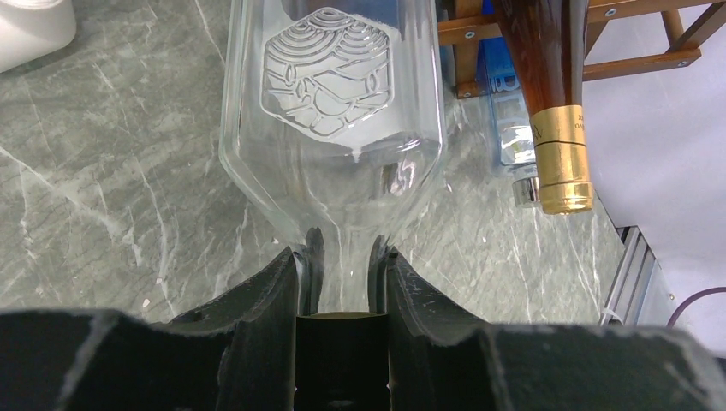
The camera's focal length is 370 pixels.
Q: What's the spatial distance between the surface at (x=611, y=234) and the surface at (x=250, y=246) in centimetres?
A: 53.7
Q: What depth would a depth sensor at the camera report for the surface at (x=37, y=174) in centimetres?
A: 19.3
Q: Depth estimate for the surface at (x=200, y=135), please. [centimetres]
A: 24.3
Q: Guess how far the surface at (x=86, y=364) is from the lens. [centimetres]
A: 3.3
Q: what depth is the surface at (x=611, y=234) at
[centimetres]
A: 54.6
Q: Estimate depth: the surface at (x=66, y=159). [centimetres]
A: 20.1
